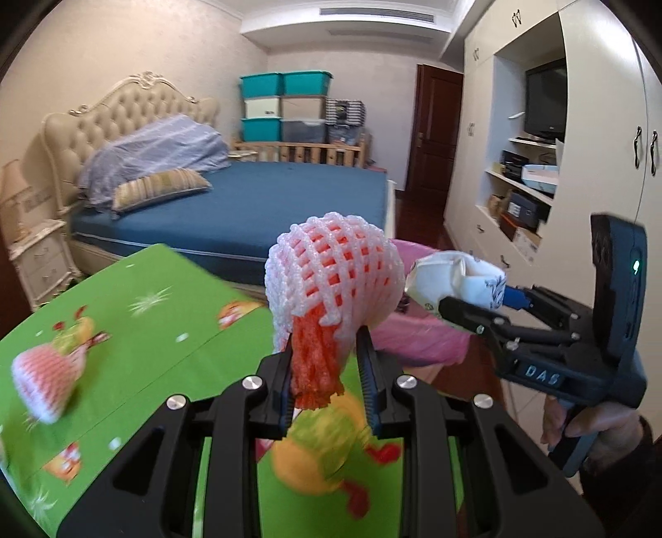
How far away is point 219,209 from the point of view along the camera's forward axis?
0.968 m

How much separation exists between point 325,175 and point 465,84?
6.278 ft

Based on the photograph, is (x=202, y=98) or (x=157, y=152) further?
(x=202, y=98)

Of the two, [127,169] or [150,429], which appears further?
[127,169]

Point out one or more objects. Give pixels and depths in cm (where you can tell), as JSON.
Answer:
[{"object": "cup", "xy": [454, 277], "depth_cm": 16.4}, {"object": "bin", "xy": [423, 335], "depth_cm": 25.8}, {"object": "pink-and-orange foam fruit net", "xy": [331, 285]}, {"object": "green cartoon tablecloth", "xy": [145, 331], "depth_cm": 23.3}]

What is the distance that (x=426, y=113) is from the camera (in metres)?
2.925

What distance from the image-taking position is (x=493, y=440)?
0.045 metres

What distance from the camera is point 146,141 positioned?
3.907ft

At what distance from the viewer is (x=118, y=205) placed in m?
0.877

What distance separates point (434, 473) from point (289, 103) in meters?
3.435

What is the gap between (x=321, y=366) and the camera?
0.277 feet

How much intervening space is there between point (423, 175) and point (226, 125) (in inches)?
110.69

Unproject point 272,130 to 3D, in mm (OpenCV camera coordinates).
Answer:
(-751, -1823, 2869)

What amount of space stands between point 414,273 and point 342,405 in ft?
0.409

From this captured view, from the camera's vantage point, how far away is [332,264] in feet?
0.320

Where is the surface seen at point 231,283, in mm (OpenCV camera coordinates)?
(-343, 38, 830)

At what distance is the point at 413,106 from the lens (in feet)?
10.043

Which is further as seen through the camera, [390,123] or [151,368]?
[390,123]
